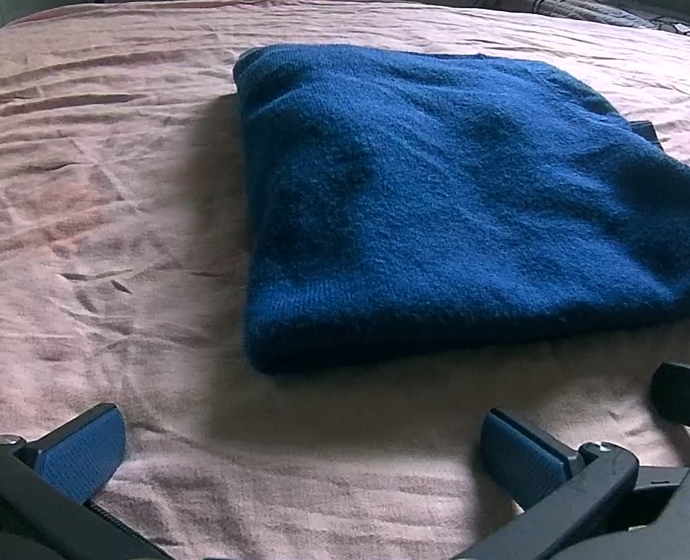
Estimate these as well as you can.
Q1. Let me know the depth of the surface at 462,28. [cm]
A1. 55.2

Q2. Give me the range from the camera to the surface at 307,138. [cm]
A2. 19.9

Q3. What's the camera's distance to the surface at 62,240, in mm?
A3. 214

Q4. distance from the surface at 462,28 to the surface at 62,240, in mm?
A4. 492

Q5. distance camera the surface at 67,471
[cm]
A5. 9.9

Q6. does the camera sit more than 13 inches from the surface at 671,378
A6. no

